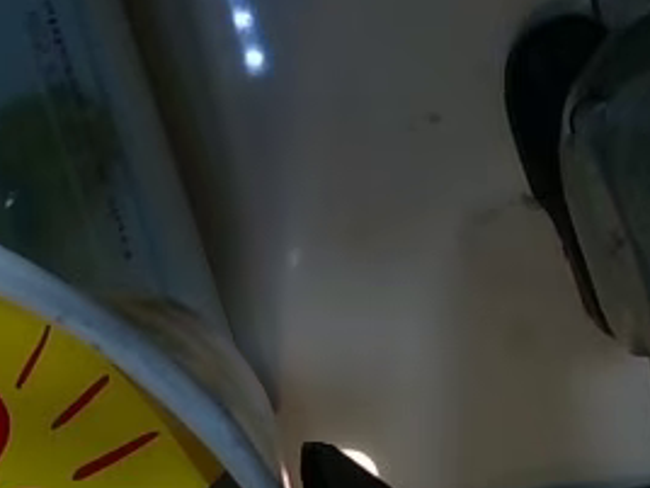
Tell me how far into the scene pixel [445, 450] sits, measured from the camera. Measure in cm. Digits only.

68

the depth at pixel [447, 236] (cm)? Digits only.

65

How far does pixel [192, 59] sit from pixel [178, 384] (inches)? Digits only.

22

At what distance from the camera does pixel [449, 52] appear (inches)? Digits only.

24

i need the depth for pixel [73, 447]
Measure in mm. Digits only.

100

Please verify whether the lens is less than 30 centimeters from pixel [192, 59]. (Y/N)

N

